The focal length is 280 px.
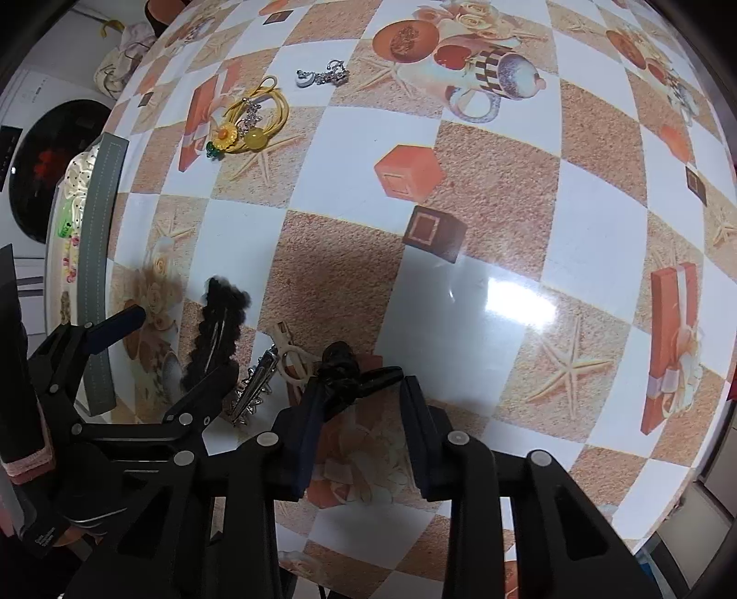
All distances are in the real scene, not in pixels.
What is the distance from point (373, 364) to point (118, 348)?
0.243 m

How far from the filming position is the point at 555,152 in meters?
0.099

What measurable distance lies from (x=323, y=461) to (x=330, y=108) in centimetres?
19.8

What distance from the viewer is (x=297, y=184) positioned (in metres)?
0.135

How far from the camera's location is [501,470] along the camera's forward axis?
66mm

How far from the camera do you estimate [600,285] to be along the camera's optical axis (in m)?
0.099

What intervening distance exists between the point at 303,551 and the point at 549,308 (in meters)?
0.222

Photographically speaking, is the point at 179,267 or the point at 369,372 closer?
the point at 369,372

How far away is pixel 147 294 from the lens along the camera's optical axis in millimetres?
173

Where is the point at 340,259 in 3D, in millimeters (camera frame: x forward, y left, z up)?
(132, 10, 26)

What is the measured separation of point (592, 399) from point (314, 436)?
0.434ft

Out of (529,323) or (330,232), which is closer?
(529,323)

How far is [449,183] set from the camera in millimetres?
116

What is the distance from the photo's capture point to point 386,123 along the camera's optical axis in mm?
121

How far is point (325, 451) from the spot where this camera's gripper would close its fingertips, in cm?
4.4

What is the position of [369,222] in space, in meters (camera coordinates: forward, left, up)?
(0.127, -0.004, 0.043)

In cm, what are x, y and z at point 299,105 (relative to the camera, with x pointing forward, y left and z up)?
(13.3, 3.6, 12.4)

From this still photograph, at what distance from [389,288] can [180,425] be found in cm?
11.4

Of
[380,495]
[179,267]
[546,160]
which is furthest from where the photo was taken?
[179,267]

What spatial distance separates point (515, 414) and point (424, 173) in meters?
0.121

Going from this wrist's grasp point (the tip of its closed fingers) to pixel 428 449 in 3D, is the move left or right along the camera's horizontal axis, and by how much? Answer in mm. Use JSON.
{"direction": "right", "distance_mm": 18}

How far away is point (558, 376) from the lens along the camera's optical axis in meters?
0.108

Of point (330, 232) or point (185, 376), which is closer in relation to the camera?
point (330, 232)

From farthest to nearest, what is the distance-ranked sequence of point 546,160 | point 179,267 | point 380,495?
1. point 179,267
2. point 380,495
3. point 546,160

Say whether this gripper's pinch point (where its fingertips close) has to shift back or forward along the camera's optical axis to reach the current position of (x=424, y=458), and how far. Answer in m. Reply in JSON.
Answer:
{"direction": "back", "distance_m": 0.056}

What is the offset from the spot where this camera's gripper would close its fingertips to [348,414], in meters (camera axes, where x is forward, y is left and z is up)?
(0.007, 0.007, -0.013)

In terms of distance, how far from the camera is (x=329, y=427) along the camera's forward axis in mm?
139
